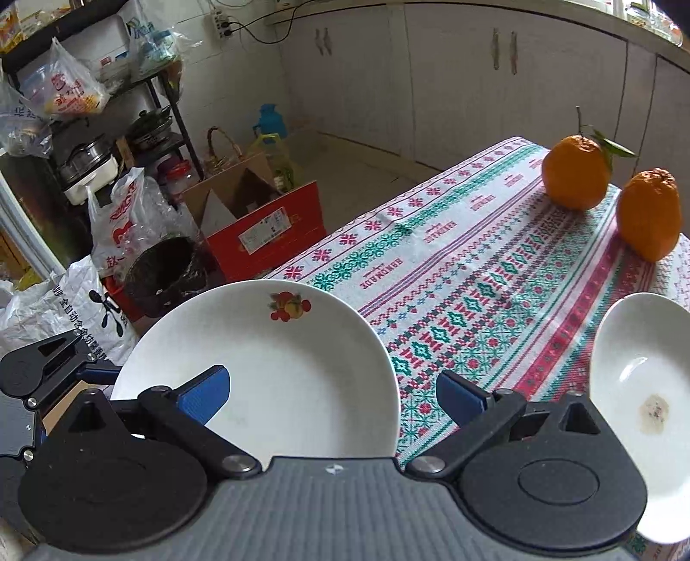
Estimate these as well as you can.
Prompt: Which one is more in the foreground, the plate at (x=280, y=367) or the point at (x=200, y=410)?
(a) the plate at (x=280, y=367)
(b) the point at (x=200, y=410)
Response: b

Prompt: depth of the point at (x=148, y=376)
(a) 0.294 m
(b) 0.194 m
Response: b

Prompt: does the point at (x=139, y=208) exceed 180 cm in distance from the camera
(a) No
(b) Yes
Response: a

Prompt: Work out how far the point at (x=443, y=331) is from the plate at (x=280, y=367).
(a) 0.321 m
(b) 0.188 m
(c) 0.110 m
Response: c

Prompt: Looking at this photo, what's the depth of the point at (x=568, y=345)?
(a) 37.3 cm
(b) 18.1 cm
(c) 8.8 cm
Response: b

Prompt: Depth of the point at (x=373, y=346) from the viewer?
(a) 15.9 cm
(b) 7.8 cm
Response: a

